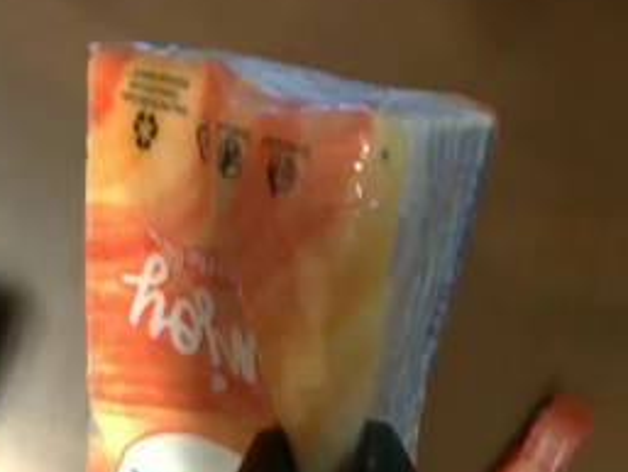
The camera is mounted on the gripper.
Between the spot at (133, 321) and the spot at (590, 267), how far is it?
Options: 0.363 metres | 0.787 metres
0.363 metres

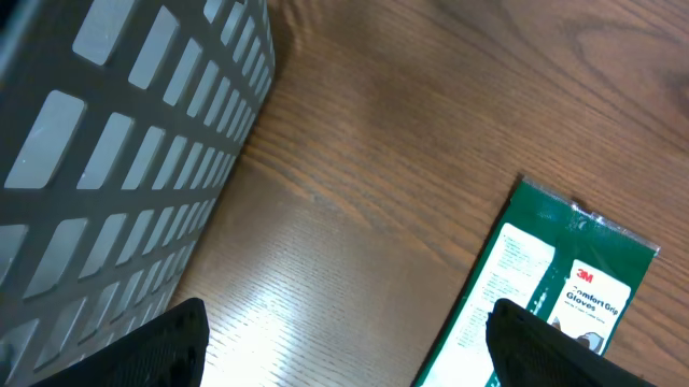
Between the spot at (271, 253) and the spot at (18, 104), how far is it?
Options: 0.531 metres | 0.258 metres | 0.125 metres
0.258 metres

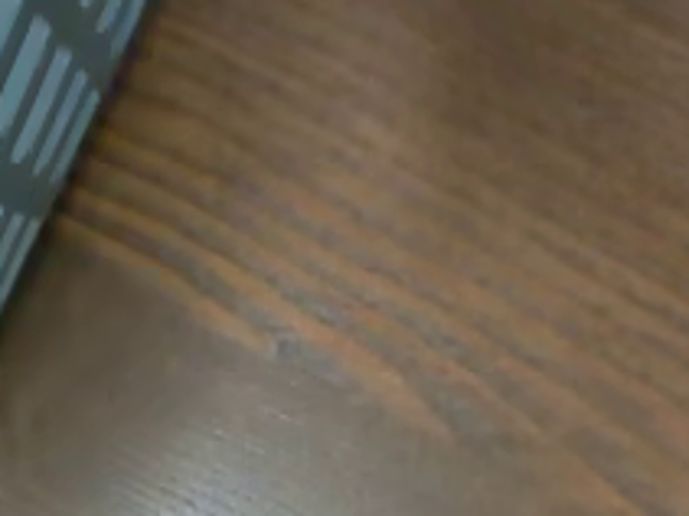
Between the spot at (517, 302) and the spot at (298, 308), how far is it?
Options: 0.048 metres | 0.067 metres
0.067 metres

